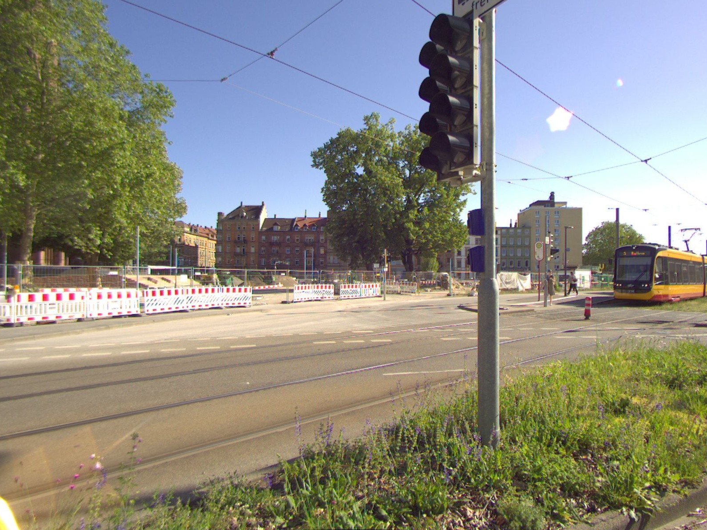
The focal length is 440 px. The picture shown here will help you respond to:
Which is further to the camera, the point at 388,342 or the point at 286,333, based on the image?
the point at 286,333

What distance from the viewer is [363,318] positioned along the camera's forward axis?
14522 mm

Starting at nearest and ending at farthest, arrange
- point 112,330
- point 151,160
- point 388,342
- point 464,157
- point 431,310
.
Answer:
point 464,157 → point 388,342 → point 112,330 → point 431,310 → point 151,160

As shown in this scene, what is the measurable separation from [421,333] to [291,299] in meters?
16.8

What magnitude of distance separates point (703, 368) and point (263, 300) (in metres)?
22.5

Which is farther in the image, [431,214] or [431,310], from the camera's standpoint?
[431,214]

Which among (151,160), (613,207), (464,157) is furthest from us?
(613,207)

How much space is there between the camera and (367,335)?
10615 millimetres

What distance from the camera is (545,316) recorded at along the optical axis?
50.7 feet

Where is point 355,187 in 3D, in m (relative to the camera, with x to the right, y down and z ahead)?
(0.19, -8.74, 51.18)

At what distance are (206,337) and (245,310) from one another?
9.66 metres

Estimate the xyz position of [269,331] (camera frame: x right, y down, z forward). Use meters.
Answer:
(-2.21, 1.69, 11.47)

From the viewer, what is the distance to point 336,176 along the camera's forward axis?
5275cm

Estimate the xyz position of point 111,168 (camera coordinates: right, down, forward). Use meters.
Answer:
(-13.83, -5.29, 25.10)

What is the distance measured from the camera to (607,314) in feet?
53.9

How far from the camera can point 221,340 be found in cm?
981

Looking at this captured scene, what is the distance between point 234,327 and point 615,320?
12.2m

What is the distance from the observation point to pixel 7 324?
529 inches

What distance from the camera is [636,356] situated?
589 cm

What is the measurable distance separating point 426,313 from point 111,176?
20894mm

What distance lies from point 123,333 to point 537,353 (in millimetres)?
9912

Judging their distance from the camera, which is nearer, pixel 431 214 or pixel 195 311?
pixel 195 311

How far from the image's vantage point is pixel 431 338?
32.4 ft
